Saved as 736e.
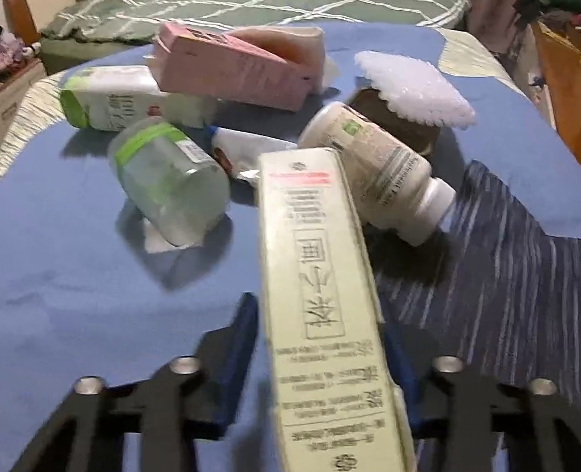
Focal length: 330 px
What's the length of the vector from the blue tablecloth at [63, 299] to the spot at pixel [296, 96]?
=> Just about 22.6cm.
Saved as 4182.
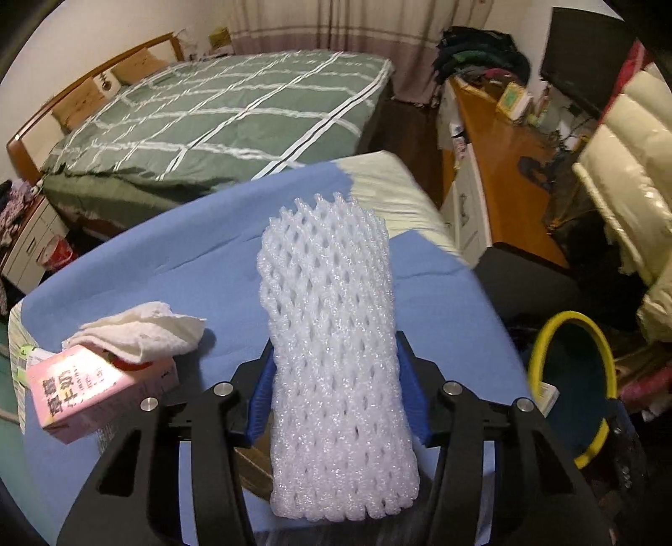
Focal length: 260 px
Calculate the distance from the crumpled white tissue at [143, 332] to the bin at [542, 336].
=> approx 40.7cm
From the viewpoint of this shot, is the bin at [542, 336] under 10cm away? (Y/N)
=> N
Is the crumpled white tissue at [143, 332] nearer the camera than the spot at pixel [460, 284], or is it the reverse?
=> The crumpled white tissue at [143, 332] is in front.
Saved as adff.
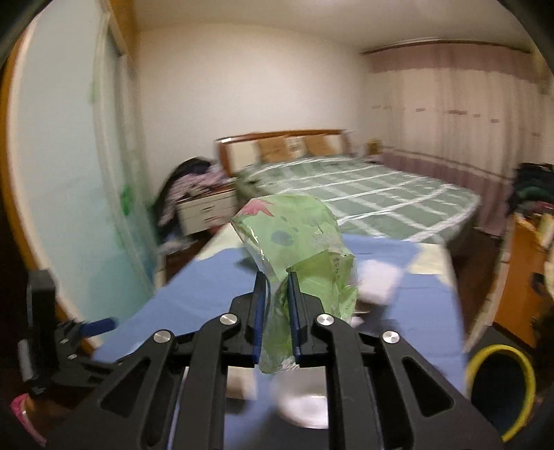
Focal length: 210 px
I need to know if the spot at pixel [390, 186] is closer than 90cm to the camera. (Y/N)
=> N
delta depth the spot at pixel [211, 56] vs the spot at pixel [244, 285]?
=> The spot at pixel [211, 56] sits 147.5cm further back.
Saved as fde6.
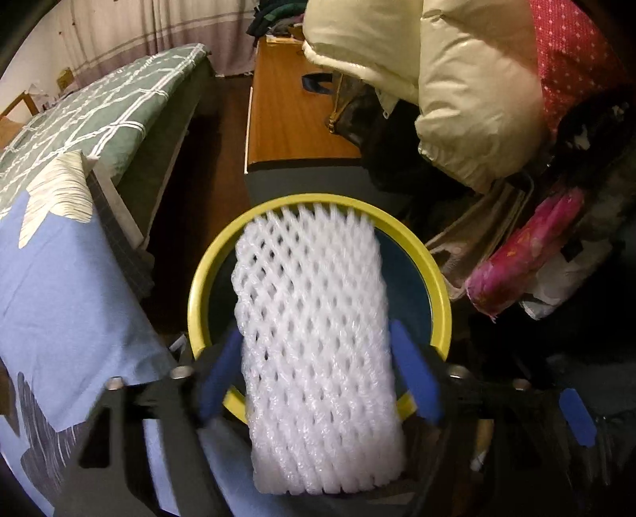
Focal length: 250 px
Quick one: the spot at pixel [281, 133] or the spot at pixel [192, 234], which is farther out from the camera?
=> The spot at pixel [192, 234] lies farther out.
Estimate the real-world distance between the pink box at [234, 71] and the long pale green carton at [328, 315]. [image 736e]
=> It's about 18.5cm.
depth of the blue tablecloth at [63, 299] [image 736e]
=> The depth is 16.8cm.
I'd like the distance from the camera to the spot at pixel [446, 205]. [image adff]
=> Roughly 117.0cm from the viewpoint.
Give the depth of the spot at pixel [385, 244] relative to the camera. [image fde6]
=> The depth is 26.2cm.
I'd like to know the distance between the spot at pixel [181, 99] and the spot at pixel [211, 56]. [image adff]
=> Just about 67.3cm.
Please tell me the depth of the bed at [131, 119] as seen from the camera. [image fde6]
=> About 55.6cm from the camera.
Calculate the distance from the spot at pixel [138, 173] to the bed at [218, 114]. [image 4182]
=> That's roughly 38.9cm.
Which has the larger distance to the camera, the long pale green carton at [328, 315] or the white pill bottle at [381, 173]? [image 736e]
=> The white pill bottle, by depth.
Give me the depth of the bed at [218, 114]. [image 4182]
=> About 78.3cm from the camera.
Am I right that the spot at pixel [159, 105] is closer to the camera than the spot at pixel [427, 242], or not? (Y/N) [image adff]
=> N
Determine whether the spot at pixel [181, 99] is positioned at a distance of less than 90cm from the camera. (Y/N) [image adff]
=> N
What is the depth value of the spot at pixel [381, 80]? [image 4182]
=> About 111.4cm from the camera.
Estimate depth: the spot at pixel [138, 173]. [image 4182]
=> 61.3cm from the camera.
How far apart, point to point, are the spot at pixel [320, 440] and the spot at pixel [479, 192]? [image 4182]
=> About 74.7cm, straight-line.
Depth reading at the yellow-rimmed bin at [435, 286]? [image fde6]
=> Its depth is about 21.8cm.
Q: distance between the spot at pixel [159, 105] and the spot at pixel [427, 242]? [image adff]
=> Close to 275.9cm.
